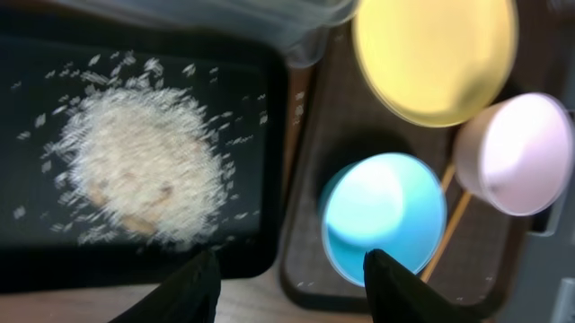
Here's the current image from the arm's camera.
- the black tray at pixel [48, 39] side relative to gripper (left/right): Left
- measured depth of the black tray at pixel [48, 39]: 21.4 centimeters
- wrist image vertical delta from the gripper axis to the black tray at pixel [48, 39]: 6.0 centimeters up
